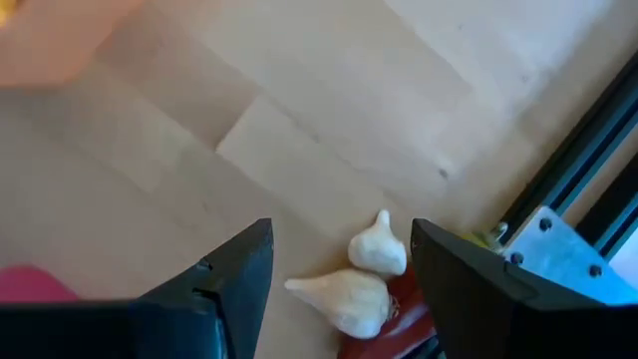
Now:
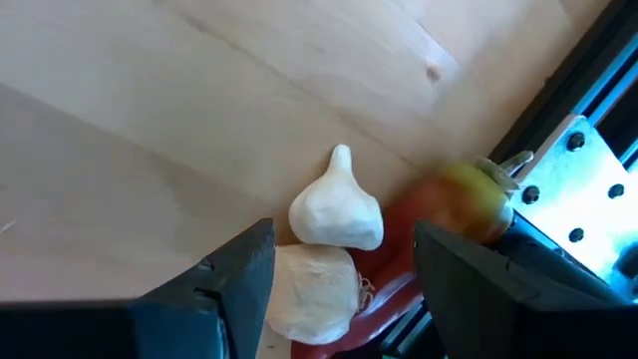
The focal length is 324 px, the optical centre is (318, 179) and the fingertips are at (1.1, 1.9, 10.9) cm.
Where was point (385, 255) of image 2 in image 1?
[409, 286]
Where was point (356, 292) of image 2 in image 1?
[387, 305]
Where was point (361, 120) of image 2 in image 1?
[397, 196]
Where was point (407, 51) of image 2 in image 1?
[426, 159]
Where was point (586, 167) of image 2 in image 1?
[559, 244]
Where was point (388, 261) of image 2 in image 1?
[412, 291]
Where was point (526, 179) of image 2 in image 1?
[512, 246]
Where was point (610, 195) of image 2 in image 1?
[590, 273]
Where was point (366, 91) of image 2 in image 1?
[401, 179]
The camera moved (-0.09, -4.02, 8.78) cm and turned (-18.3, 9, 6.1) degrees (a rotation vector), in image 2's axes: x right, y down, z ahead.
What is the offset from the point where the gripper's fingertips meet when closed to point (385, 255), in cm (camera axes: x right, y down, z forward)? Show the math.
Match in image 1: (409, 286)
Lens distortion: small
Corrected for the turn = (409, 286) rotated by (18.3, -9, -6.1) degrees = (357, 171)
Parallax in y = 171 − 255 = -84 px
Pixels from centre = 171 − 179 = -8 px
Depth = (focal length × move down − pixels from centre × move ahead) / parallax = (324 × (-4.02) − (-8) × 8.78) / (-84) = (-1302.48 − (-70.24)) / (-84) = -1232.24 / (-84) = 14.7 cm
Right of the camera = (x − centre x) × depth / focal length = (385 − 318) × 14.7 / 324 = 3.0 cm
Down from the camera = (y − centre y) × depth / focal length = (255 − 179) × 14.7 / 324 = 3.4 cm
From the fingertips = (right, down, depth) − fingertips = (3.0, 3.4, 14.7) − (1.1, 1.9, 10.9) = (1.9, 1.5, 3.8) cm
Would closing now pinch that exact spot? no
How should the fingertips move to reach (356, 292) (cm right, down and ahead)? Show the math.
Match in image 1: (387, 305)
Lens distortion: small
Corrected for the turn = (387, 305) rotated by (18.3, -9, -6.1) degrees = (339, 190)
Parallax in y = 190 − 292 = -102 px
Pixels from centre = 190 − 179 = 11 px
Depth = (focal length × move down − pixels from centre × move ahead) / parallax = (324 × (-4.02) − 11 × 8.78) / (-102) = (-1302.48 − 96.58) / (-102) = -1399.06 / (-102) = 13.7 cm
Right of the camera = (x − centre x) × depth / focal length = (356 − 318) × 13.7 / 324 = 1.6 cm
Down from the camera = (y − centre y) × depth / focal length = (292 − 179) × 13.7 / 324 = 4.8 cm
From the fingertips = (right, down, depth) − fingertips = (1.6, 4.8, 13.7) − (1.1, 1.9, 10.9) = (0.5, 2.9, 2.8) cm
Would closing now pinch that exact spot? no
